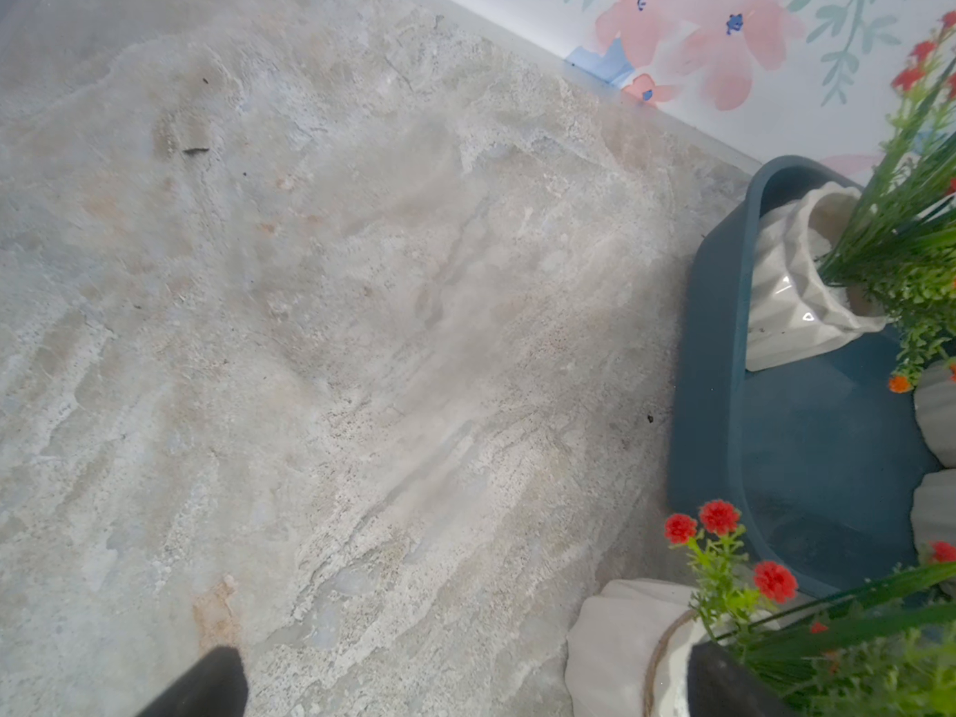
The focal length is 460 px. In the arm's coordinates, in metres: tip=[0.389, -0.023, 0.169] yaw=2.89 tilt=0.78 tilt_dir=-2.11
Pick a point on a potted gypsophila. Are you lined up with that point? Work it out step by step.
Potted gypsophila: at (946, 689)
Where the gripper would land if it went straight down: (385, 589)
Error right in the picture: about 0.119 m
Error up in the picture: about -0.011 m
Picture right, in the arm's axes = (cos(yaw), sin(yaw)) = (cos(2.89), sin(2.89)) = (-0.969, 0.249)
Picture up, in the arm's axes = (-sin(yaw), cos(yaw)) = (-0.249, -0.969)
Move = error right * picture right + error up * picture up = 0.119 * (-0.969, 0.249) + (-0.011) * (-0.249, -0.969) = (-0.113, 0.040) m
Target = tip + move = (0.389, -0.023) + (-0.113, 0.040) = (0.276, 0.017) m
Distance to move = sqrt((-0.113)^2 + 0.040^2) = 0.120 m
Lined up (within 0.02 m)? 0.120 >= 0.02, so no
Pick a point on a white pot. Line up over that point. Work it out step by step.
White pot: at (808, 317)
Where the gripper would land if it went straight down: (385, 589)
Error right in the picture: about 0.231 m
Error up in the picture: about 0.139 m
Picture right, in the arm's axes = (cos(yaw), sin(yaw)) = (cos(2.89), sin(2.89)) = (-0.969, 0.249)
Picture up, in the arm's axes = (-sin(yaw), cos(yaw)) = (-0.249, -0.969)
Move = error right * picture right + error up * picture up = 0.231 * (-0.969, 0.249) + 0.139 * (-0.249, -0.969) = (-0.258, -0.077) m
Target = tip + move = (0.389, -0.023) + (-0.258, -0.077) = (0.131, -0.100) m
Distance to move = sqrt((-0.258)^2 + (-0.077)^2) = 0.269 m
Lined up to begin with (within 0.02 m)? 0.269 >= 0.02, so no
